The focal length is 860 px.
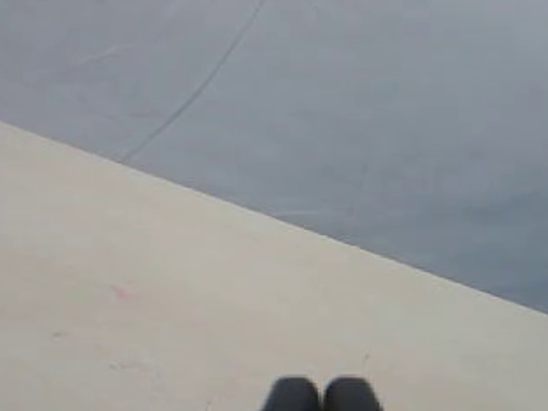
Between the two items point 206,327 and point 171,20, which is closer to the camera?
point 206,327

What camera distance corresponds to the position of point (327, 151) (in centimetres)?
82.3

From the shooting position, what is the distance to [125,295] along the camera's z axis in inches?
21.15

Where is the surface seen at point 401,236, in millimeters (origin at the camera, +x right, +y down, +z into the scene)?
(127, 31, 853)

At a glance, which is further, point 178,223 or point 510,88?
point 510,88

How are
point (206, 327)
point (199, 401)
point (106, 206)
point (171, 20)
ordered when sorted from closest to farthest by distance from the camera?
point (199, 401)
point (206, 327)
point (106, 206)
point (171, 20)

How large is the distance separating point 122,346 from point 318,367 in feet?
0.419

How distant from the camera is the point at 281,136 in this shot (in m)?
0.817

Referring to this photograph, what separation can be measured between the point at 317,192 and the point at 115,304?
34.9 centimetres

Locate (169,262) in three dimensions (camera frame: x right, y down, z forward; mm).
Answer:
(-71, 39, 590)

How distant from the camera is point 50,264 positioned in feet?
1.766

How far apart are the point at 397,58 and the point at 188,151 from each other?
0.214 metres

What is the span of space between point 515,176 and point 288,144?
0.224 meters

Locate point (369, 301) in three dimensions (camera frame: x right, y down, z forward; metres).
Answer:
(0.072, 0.072, 0.650)

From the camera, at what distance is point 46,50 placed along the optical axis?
78.1 cm

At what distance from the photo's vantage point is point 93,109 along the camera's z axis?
801mm

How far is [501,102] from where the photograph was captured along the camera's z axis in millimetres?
810

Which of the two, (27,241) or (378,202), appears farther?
(378,202)

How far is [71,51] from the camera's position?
78.3cm

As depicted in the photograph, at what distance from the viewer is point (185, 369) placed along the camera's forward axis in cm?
49.2

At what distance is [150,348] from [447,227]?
43.3 centimetres

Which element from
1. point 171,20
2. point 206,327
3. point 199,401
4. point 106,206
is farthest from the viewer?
point 171,20

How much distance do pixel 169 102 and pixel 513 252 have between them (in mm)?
370
